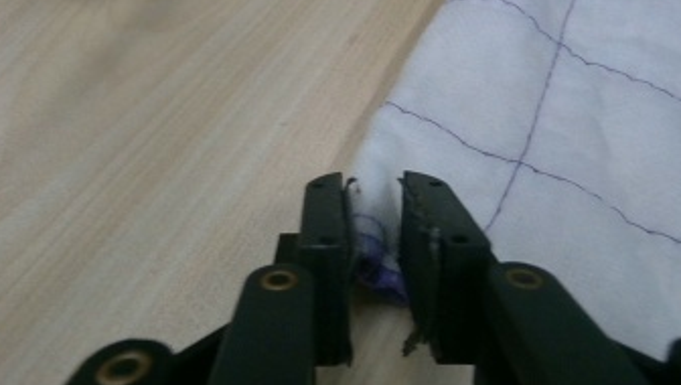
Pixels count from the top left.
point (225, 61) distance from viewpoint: 0.136 metres
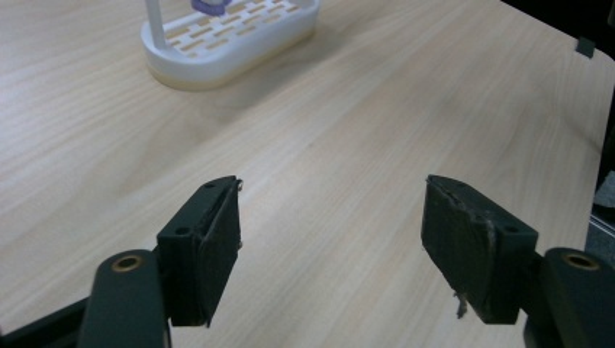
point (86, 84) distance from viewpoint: 0.211 metres
